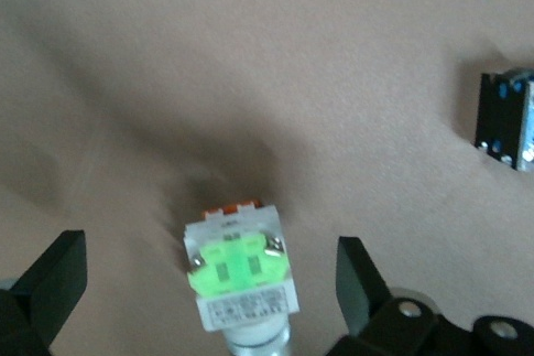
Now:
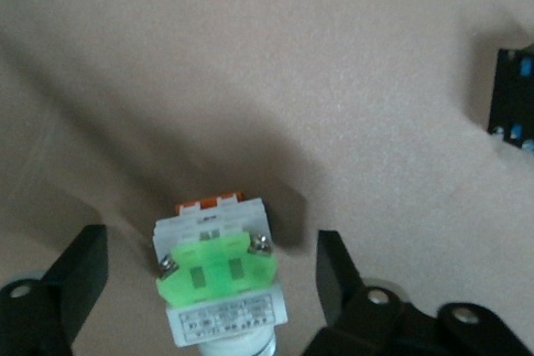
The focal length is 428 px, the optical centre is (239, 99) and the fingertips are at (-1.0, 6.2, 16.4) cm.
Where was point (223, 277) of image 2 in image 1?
[243, 273]
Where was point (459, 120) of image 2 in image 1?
[448, 135]
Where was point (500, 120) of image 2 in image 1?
[484, 136]
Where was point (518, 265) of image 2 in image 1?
[508, 263]
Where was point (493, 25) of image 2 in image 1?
[476, 53]
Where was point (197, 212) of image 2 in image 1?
[221, 217]
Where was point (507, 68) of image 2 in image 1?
[488, 91]
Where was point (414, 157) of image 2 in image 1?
[409, 168]
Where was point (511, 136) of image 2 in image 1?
[493, 149]
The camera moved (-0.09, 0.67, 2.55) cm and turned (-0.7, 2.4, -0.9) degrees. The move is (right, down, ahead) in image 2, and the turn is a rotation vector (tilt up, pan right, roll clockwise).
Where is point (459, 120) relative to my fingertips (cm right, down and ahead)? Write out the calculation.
In image 1: (448, 135)
Lens distortion: small
Corrected for the turn = (448, 135) rotated by (0.7, -2.4, 0.9) degrees = (426, 132)
Disparity in x = 426 - 459 = -33 px
Pixels from centre = 426 - 239 = 187 px
Depth = (focal length · move right - pixels from centre · move ahead) / disparity = (428 · (-0.09) - 187 · 2.55) / (-33) = (-38.52 - 476.85) / (-33) = -515.37 / (-33) = 15.6 cm
Right of the camera = (x - centre x) · depth / focal length = (459 - 239) · 15.6 / 428 = 8.0 cm
Down from the camera = (y - centre y) · depth / focal length = (120 - 99) · 15.6 / 428 = 0.8 cm
Offset = (right, down, depth) - fingertips = (8.0, 0.8, 15.6) - (-1.0, 6.2, 16.4) = (9.0, -5.4, -0.8) cm
Would the fingertips close on that exact spot? no
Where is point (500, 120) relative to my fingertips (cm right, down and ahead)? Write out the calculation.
In image 1: (484, 136)
Lens distortion: small
Corrected for the turn = (484, 136) rotated by (0.7, -2.4, 0.9) degrees = (460, 134)
Disparity in x = 460 - 500 = -40 px
Pixels from centre = 460 - 239 = 221 px
Depth = (focal length · move right - pixels from centre · move ahead) / disparity = (428 · (-0.09) - 221 · 2.55) / (-40) = (-38.52 - 563.55) / (-40) = -602.07 / (-40) = 15.1 cm
Right of the camera = (x - centre x) · depth / focal length = (500 - 239) · 15.1 / 428 = 9.2 cm
Down from the camera = (y - centre y) · depth / focal length = (120 - 99) · 15.1 / 428 = 0.7 cm
Offset = (right, down, depth) - fingertips = (9.2, 0.7, 15.1) - (-1.0, 6.2, 16.4) = (10.2, -5.5, -1.3) cm
Would the fingertips close on that exact spot? no
